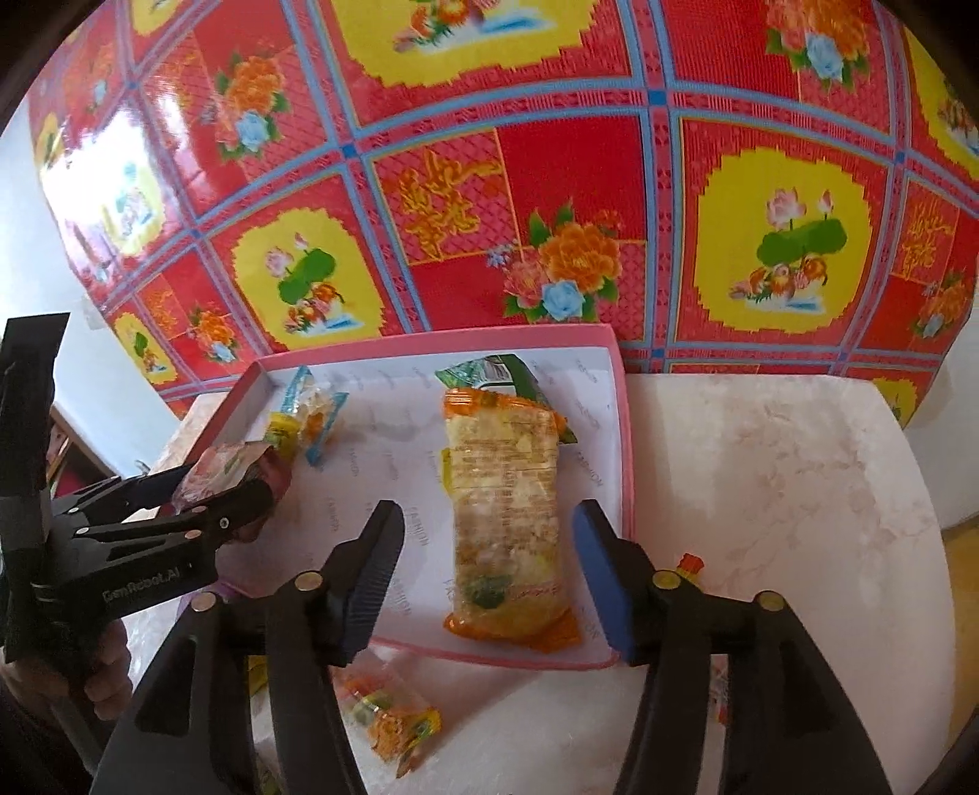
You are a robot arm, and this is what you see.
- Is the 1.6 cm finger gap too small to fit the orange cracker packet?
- yep
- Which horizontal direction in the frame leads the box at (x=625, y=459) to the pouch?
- left
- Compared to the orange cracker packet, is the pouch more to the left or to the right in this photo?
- left
